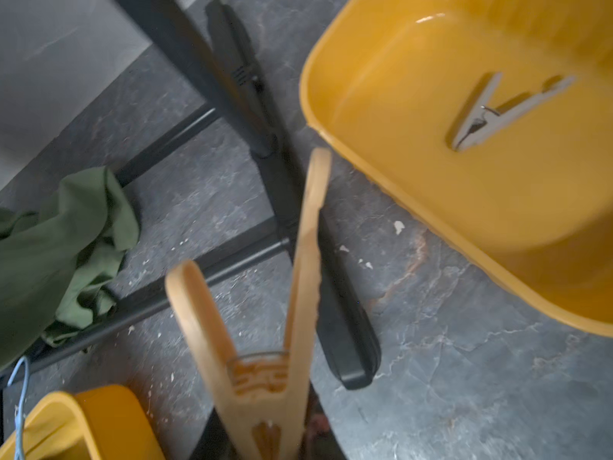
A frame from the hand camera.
* **the small tray at (x=531, y=192) camera distance (inches):** 8.1
* **the pale clothespin at (x=491, y=126) z-depth (inches):** 8.3
* **dist the small tray at (x=531, y=192) to the floor at (x=435, y=398) (inches):** 6.1
